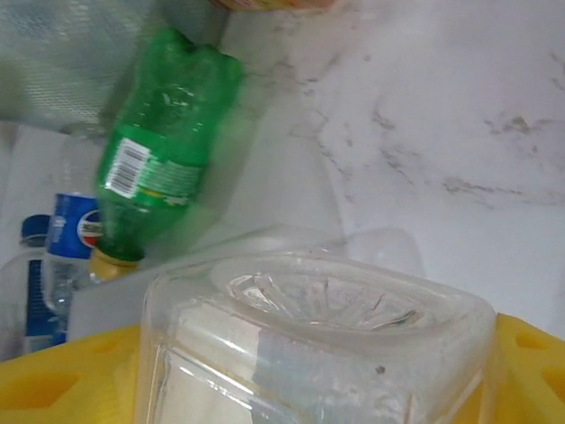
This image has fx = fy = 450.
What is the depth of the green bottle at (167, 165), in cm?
26.1
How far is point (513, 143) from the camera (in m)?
0.167
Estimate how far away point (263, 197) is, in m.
0.254
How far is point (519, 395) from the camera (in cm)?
6.8
